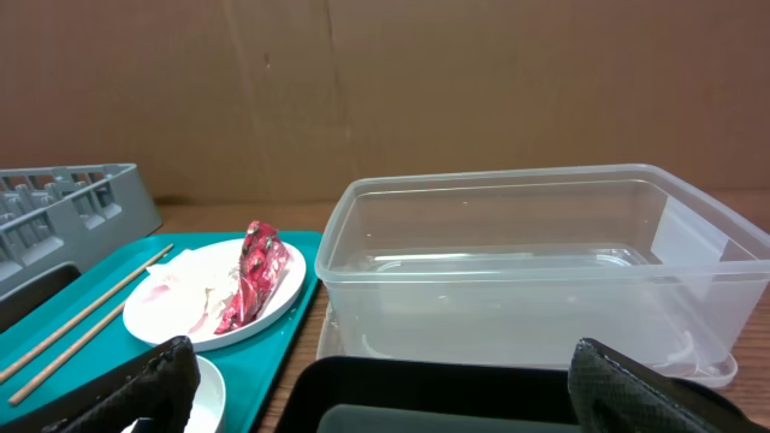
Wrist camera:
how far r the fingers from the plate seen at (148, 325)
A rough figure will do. 37 cm
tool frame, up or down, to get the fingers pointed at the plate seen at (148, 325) down
